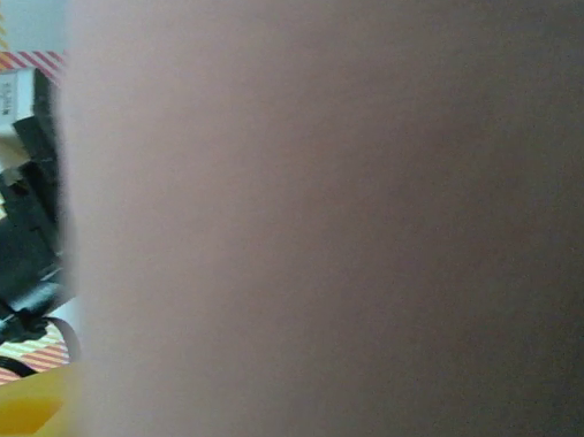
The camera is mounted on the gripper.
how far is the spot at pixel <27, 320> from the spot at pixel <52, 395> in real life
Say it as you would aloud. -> Eighteen centimetres
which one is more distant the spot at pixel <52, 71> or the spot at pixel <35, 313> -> The spot at pixel <52, 71>
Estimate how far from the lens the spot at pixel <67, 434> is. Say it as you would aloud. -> Six centimetres
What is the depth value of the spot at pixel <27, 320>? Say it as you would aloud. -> Twenty-three centimetres
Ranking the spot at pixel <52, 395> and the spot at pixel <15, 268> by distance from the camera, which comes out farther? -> The spot at pixel <15, 268>
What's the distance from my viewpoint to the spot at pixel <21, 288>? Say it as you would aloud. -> Twenty-one centimetres
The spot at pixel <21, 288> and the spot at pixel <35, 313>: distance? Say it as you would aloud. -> Two centimetres
